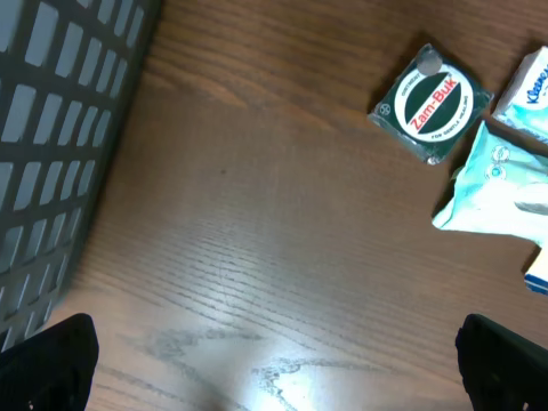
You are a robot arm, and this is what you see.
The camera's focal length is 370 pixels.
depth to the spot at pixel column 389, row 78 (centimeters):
29.1
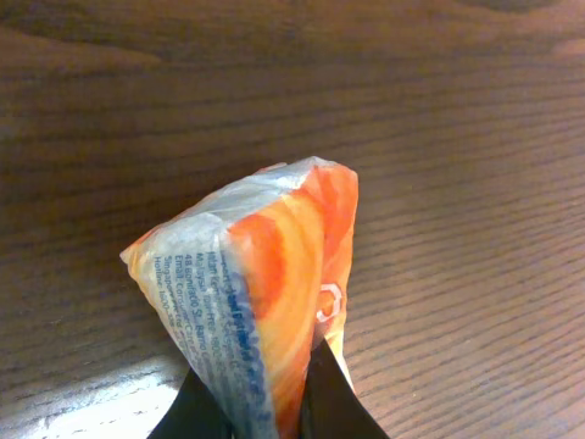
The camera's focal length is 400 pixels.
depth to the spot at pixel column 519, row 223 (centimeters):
15.5
